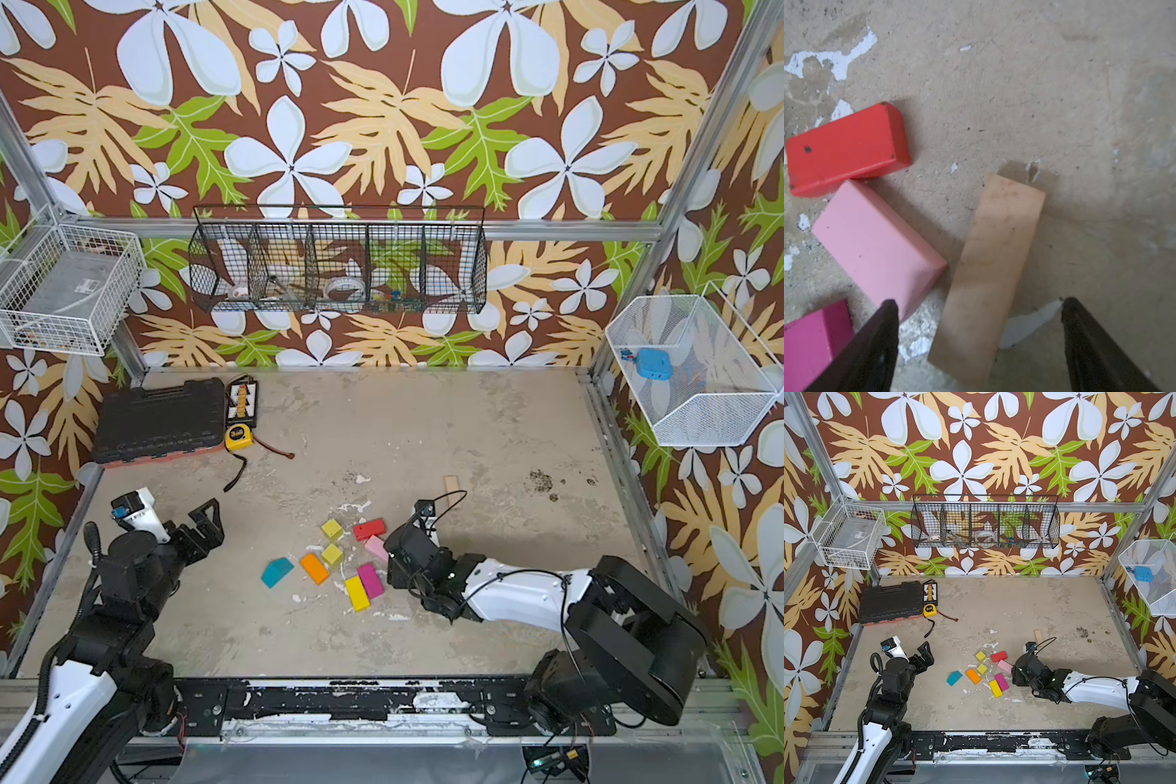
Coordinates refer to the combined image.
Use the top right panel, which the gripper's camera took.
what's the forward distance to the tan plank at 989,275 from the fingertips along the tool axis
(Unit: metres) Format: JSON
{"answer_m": 0.010}
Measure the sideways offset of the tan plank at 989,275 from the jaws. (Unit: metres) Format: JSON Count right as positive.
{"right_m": 0.005}
